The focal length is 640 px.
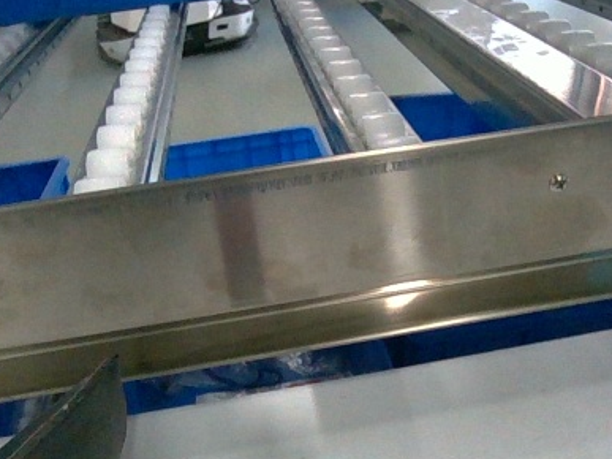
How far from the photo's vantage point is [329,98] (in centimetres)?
42.4

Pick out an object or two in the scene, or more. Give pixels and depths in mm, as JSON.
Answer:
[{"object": "steel shelf rail", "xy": [326, 242], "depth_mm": 264}]

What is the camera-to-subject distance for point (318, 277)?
0.272m

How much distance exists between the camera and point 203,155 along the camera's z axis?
4.115 feet

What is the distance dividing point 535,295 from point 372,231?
0.281 ft

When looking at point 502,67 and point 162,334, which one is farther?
point 502,67

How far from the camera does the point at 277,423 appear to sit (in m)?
0.360

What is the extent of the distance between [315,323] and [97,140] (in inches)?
7.16

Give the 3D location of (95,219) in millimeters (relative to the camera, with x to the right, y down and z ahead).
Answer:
(-80, -4, 244)

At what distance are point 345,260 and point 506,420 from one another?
15.6 cm

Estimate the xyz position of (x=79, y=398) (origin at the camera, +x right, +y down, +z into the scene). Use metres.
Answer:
(-0.031, 0.023, 0.087)

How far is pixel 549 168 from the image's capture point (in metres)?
0.262

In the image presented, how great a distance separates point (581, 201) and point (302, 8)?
419 mm

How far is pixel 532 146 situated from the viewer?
0.256m

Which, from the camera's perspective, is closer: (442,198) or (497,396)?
(442,198)

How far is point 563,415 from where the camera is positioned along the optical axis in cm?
35.0

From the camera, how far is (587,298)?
0.285 metres
